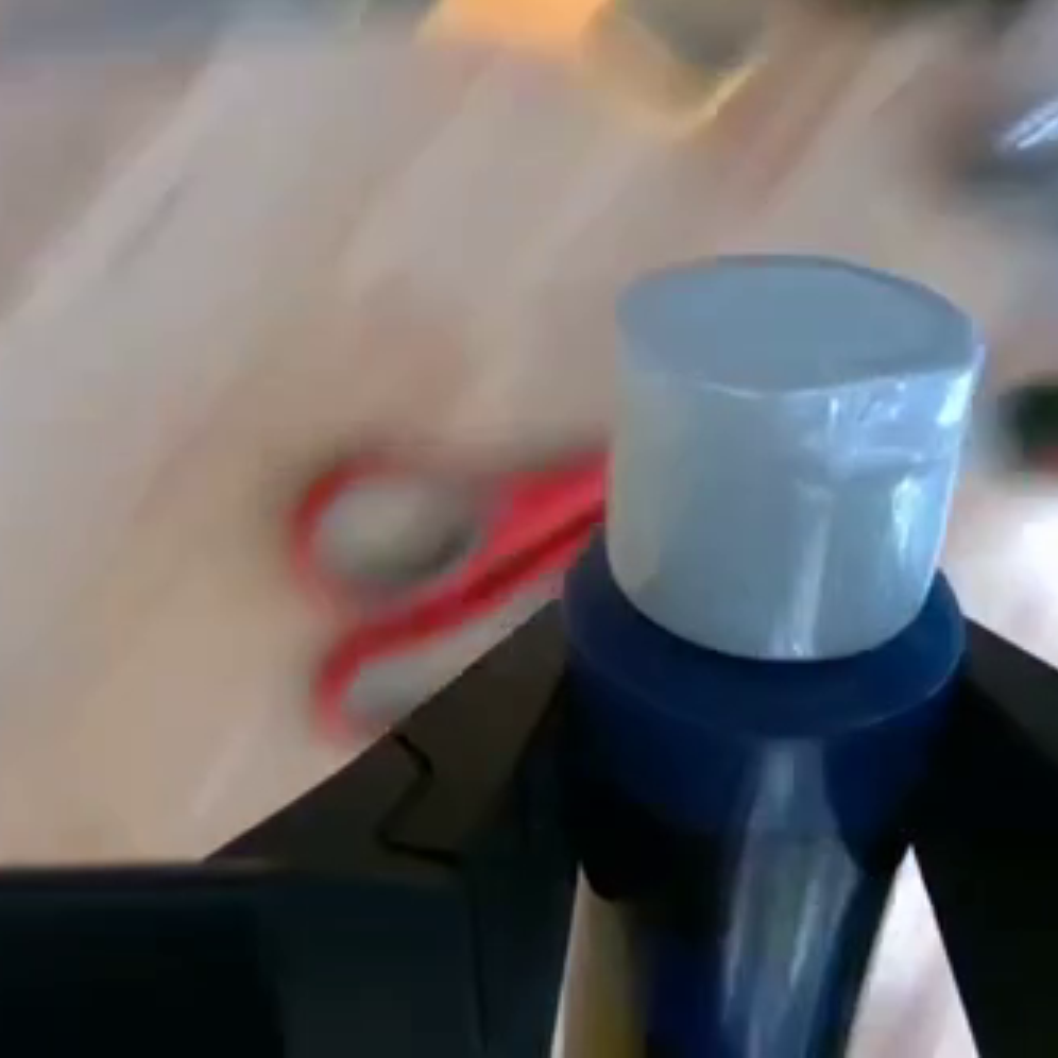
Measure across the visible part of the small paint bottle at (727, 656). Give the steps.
Actual size ~ 3.0 cm
Edges: (571, 647), (952, 671)
Size in the image = sqrt((952 - 571)**2 + (671 - 647)**2) = 382 px
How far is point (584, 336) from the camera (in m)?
0.271
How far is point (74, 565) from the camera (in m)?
0.216
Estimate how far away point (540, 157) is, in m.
0.260
